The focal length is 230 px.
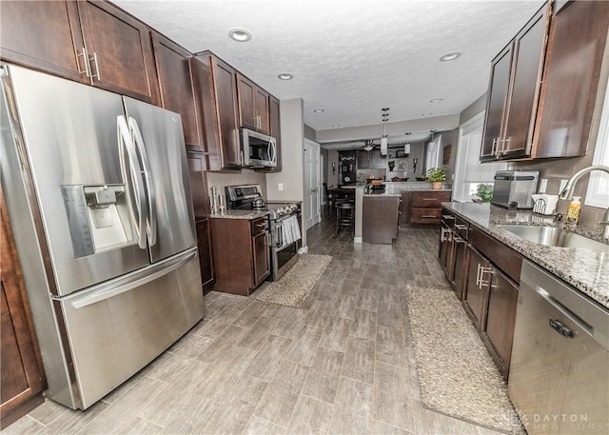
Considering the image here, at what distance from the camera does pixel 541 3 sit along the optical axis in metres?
1.64

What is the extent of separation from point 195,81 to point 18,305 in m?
2.11

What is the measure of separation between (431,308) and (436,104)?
11.6ft

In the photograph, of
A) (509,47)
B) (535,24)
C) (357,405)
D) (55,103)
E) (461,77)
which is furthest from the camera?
(461,77)

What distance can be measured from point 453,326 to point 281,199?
112 inches

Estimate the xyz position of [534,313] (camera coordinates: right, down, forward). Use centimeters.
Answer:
(110, 46, 109)

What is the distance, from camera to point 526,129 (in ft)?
5.84

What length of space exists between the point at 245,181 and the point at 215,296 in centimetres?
164

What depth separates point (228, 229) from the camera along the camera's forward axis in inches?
98.6

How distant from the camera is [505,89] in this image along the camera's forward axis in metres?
2.04

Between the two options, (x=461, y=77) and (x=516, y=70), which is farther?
(x=461, y=77)

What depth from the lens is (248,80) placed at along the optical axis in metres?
2.76

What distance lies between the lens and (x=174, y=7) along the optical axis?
1580 millimetres

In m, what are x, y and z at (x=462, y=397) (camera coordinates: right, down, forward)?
(0.94, 1.07, 1.35)

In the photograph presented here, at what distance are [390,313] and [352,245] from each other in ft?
7.35

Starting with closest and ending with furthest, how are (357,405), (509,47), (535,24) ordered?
(357,405) → (535,24) → (509,47)

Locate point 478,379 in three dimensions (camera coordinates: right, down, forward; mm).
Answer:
(1120, 1043, 1470)

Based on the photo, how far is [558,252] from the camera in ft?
3.76

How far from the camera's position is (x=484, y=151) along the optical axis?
2.53 m

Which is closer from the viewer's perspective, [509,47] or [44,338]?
[44,338]

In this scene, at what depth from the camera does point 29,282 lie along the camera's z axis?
122 centimetres

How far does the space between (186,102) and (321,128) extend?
4.14m

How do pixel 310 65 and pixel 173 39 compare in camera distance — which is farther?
pixel 310 65
